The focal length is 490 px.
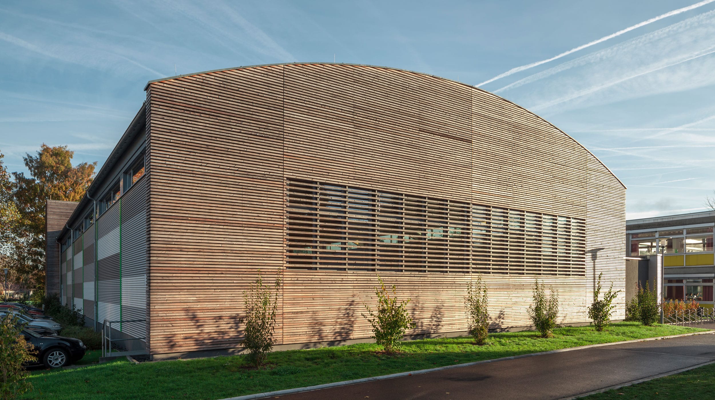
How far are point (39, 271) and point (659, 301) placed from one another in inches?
2327

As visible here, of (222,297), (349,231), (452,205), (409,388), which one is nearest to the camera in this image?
(409,388)

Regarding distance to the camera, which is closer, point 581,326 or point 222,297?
point 222,297

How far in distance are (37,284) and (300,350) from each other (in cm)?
6014

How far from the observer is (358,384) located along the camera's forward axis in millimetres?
10867

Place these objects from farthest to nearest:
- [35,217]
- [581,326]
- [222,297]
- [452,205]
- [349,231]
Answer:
[35,217] → [581,326] → [452,205] → [349,231] → [222,297]

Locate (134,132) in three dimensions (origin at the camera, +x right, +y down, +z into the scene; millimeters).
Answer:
(-6999, -2135, 15359)

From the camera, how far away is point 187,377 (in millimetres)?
10562

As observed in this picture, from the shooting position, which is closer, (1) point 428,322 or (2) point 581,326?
(1) point 428,322

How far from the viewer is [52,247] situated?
44688 millimetres

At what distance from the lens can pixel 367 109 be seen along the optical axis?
17062 millimetres

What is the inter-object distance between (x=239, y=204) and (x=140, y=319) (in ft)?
15.0

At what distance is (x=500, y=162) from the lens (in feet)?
68.3

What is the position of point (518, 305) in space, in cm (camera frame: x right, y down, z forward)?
(683, 447, 2072)

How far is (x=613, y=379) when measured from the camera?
38.3 ft

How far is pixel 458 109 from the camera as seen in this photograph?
19688 mm

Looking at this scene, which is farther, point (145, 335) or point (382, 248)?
point (382, 248)

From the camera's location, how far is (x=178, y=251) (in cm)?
1293

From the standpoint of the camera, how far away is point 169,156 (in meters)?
13.0

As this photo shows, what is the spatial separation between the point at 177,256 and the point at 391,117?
8.81 m

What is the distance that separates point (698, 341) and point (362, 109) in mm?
16455

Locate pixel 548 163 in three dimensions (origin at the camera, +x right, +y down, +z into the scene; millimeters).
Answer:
(8908, -1686, 22766)

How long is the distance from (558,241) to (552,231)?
0.64 meters
